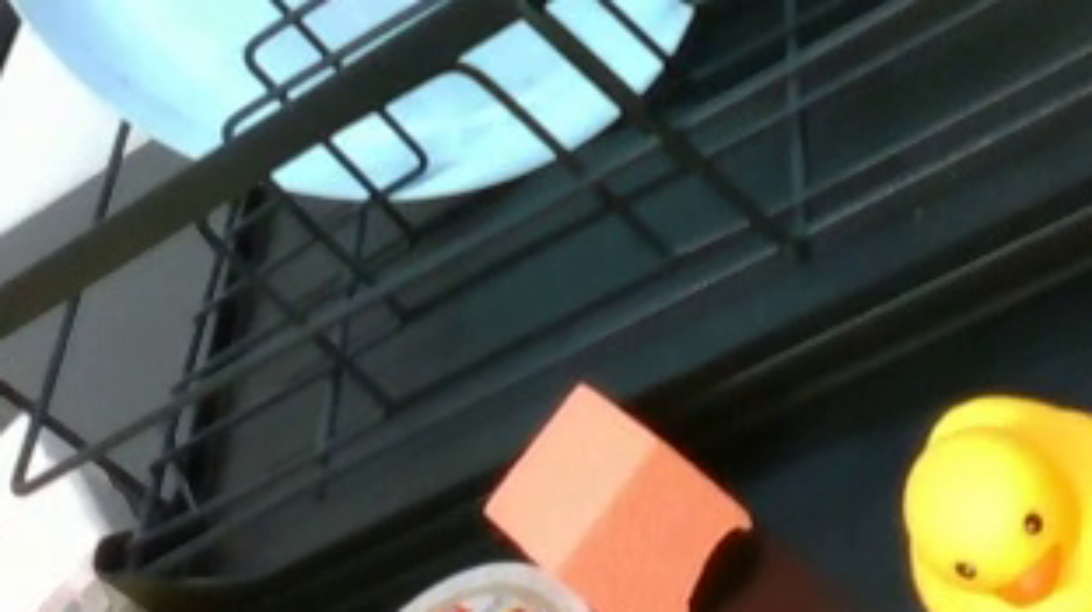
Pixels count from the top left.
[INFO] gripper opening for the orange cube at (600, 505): 47 mm
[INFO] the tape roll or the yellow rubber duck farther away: the yellow rubber duck
